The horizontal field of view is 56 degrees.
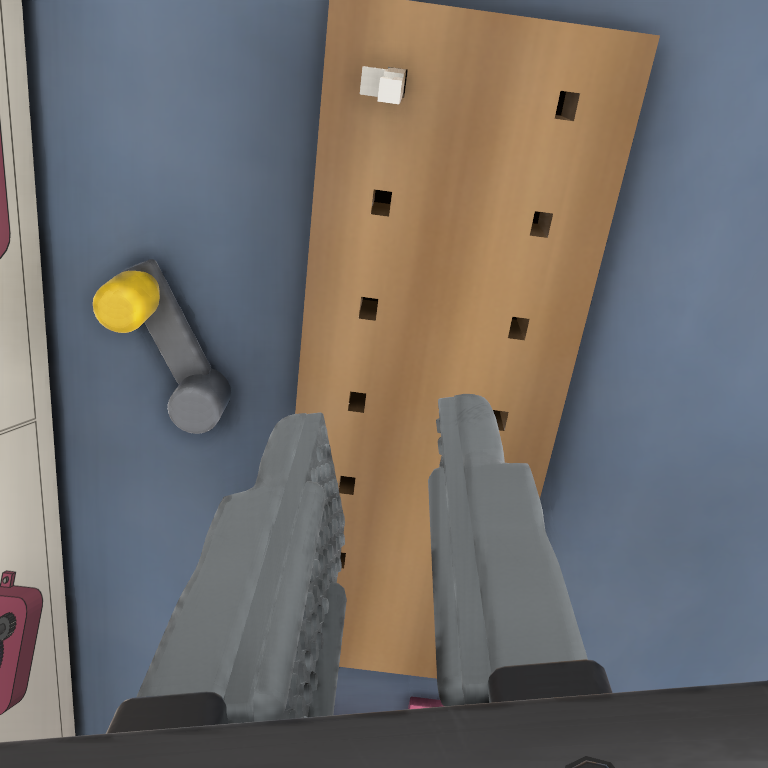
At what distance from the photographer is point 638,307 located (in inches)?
10.57

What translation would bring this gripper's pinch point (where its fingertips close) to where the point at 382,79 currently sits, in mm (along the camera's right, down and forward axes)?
(-2, -86, 12)

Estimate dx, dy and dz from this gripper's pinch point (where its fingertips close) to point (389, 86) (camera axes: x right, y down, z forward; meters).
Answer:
(0.000, -0.085, 0.012)

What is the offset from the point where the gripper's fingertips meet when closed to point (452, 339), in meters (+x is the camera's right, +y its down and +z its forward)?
(0.023, -0.032, 0.096)

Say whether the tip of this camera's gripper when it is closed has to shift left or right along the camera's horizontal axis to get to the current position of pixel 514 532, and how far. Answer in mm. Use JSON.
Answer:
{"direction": "right", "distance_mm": 17}

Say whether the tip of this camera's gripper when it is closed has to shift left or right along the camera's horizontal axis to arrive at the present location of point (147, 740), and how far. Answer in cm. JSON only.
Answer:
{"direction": "left", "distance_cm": 2.3}

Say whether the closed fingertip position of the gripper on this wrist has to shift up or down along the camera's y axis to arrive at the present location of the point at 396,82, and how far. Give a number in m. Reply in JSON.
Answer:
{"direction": "up", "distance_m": 0.086}

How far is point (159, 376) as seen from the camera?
0.288m

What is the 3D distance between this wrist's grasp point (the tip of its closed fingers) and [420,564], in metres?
0.149

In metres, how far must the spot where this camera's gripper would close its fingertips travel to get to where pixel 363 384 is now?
0.106

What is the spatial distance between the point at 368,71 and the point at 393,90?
36 millimetres

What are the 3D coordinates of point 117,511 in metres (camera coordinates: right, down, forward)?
(-0.118, 0.056, 0.317)

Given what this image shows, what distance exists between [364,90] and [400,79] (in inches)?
1.18

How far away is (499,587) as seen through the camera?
90 millimetres

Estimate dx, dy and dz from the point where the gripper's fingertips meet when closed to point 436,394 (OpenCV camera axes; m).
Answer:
(0.018, -0.013, 0.105)

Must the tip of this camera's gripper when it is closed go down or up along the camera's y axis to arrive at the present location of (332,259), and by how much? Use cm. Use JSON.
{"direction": "up", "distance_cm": 5.8}

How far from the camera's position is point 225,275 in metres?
0.269

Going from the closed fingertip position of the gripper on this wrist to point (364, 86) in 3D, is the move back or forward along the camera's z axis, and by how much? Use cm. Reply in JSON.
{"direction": "forward", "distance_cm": 4.4}

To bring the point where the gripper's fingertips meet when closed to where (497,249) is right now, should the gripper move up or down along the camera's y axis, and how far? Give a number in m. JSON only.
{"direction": "up", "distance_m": 0.061}
